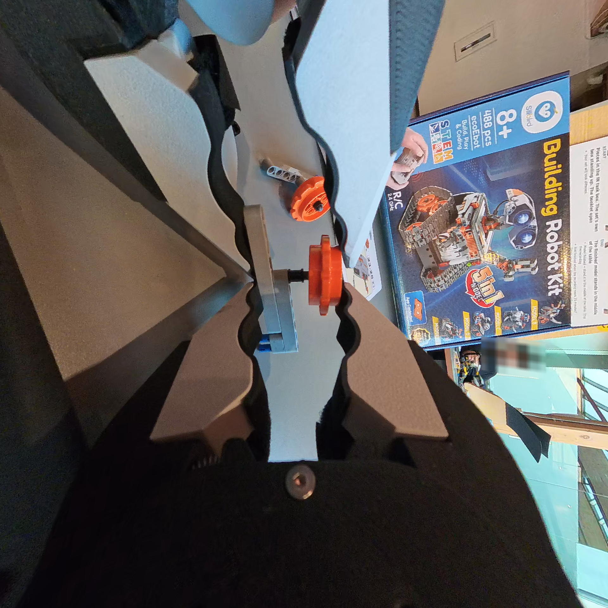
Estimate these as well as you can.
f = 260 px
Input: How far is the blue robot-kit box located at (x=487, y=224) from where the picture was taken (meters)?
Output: Close to 0.343 meters.
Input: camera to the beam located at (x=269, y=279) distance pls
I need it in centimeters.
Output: Close to 12.6 centimeters.
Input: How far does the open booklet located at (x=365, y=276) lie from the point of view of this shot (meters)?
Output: I'd say 0.321 meters.
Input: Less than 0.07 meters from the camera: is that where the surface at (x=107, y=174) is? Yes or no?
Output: no
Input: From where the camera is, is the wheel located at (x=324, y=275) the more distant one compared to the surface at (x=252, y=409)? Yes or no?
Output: yes
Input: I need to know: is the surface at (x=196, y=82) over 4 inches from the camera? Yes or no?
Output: no
